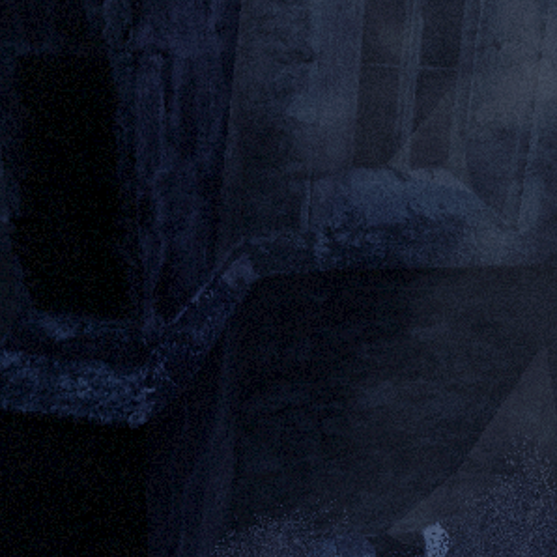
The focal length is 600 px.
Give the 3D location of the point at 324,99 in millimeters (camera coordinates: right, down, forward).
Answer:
(274, -1060, 3425)

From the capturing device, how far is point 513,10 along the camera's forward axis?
132 inches

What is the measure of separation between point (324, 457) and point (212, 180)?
6.69 ft

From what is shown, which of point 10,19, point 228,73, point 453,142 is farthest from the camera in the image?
point 453,142

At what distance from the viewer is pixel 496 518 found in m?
4.13

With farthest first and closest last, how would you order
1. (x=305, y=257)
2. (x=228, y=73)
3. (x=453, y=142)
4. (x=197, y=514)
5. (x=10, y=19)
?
(x=453, y=142) → (x=305, y=257) → (x=197, y=514) → (x=228, y=73) → (x=10, y=19)

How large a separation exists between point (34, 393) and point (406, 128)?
2.68m

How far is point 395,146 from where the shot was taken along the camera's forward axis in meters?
3.96

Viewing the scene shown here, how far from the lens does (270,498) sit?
416 cm

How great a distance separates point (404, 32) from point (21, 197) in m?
2.51

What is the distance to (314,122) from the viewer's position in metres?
3.40

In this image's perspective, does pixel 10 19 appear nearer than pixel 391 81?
Yes

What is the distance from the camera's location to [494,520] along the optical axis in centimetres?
434

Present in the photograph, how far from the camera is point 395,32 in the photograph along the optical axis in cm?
363

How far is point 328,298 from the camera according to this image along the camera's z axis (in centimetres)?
364

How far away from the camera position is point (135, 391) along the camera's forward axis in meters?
2.41

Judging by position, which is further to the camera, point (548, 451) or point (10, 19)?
point (548, 451)

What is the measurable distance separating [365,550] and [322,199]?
239 cm

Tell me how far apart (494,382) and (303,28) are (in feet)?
8.60

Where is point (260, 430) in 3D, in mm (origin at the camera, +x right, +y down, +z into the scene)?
(-74, 910, 3947)

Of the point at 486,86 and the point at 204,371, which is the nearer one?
the point at 204,371

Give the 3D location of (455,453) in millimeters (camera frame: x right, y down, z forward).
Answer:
(1234, 1181, 4170)

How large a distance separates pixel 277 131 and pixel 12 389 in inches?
71.5
